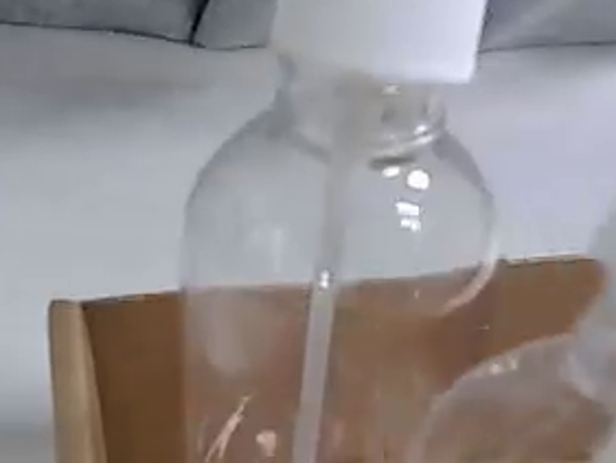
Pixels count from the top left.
Of pixel <261, 150> and pixel <575, 108>, the one with the larger depth is pixel <575, 108>.
From the camera's viewpoint, the farther of pixel <332, 246> and pixel <215, 36> is pixel <215, 36>.
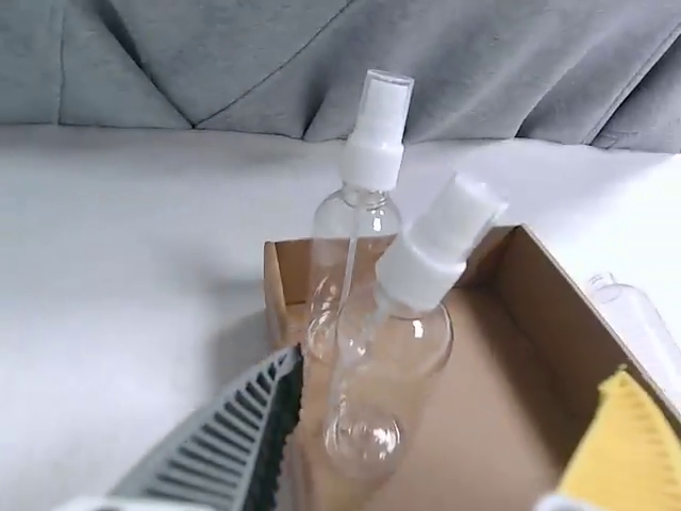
Of pixel <16, 454> and pixel <175, 64>, the one with the larger depth is pixel <175, 64>.
From the camera's viewpoint, the farther of pixel <570, 355> and pixel <605, 86> is pixel <605, 86>.
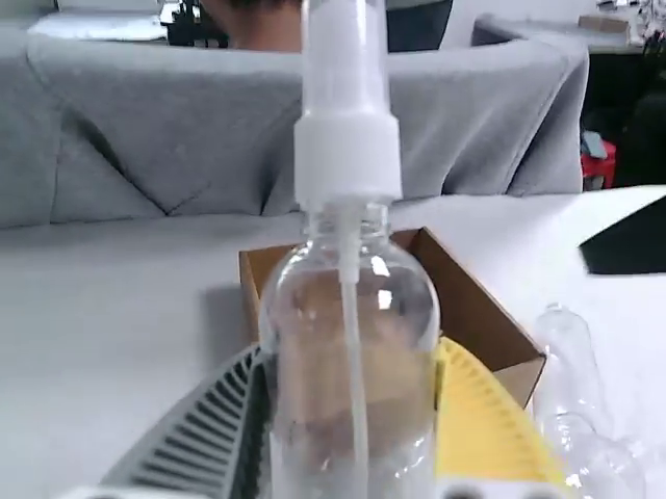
Of pixel <437, 270> and pixel <492, 347>, the one with the larger depth is pixel <437, 270>.
From the camera's viewpoint, the farther of pixel <323, 183> and pixel <25, 166> is pixel <25, 166>.
